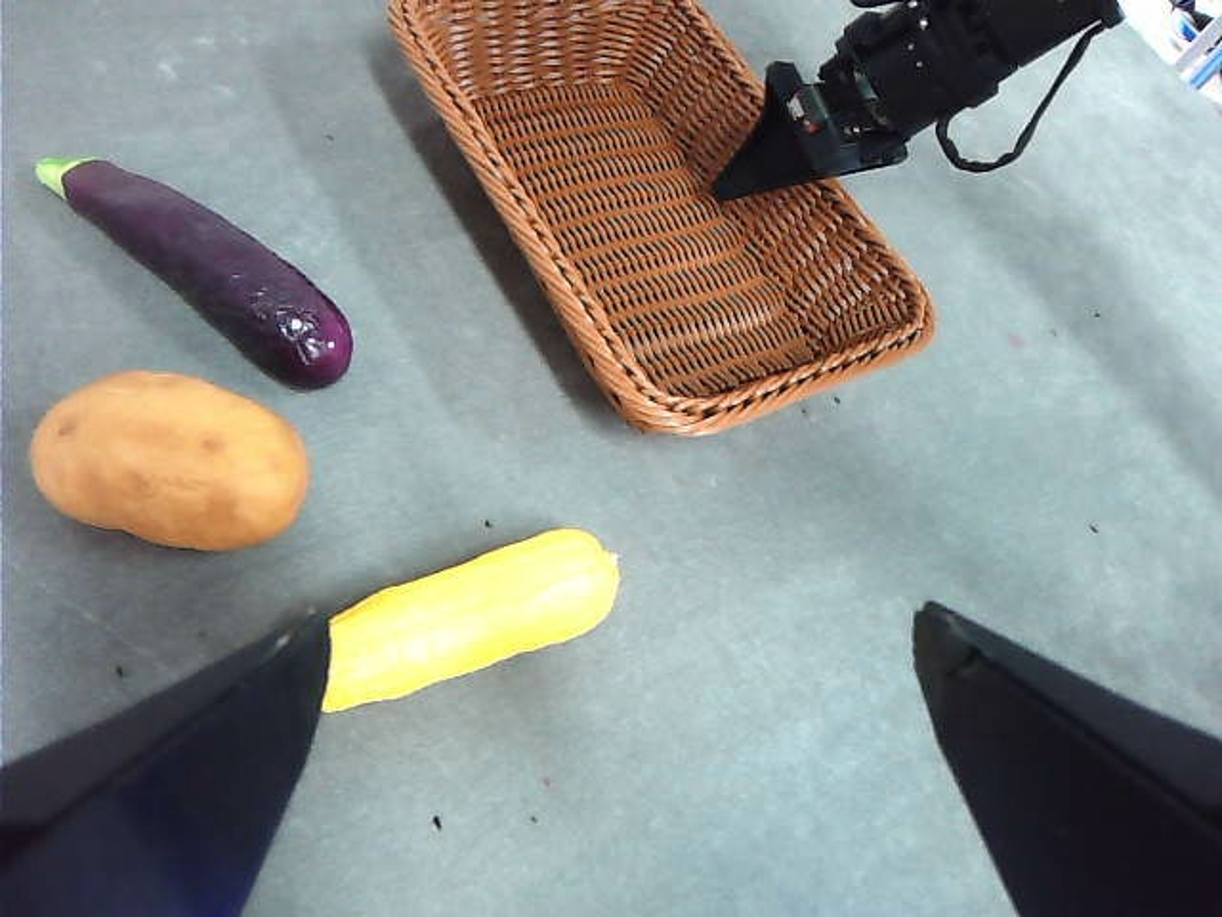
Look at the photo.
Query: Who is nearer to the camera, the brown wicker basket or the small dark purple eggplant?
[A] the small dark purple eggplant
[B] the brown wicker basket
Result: A
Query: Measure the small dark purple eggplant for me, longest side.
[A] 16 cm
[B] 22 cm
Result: A
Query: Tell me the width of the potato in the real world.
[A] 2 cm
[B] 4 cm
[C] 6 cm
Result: C
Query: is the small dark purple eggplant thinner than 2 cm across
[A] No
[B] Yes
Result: A
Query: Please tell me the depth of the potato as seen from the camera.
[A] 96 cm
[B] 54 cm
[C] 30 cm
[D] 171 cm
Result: C
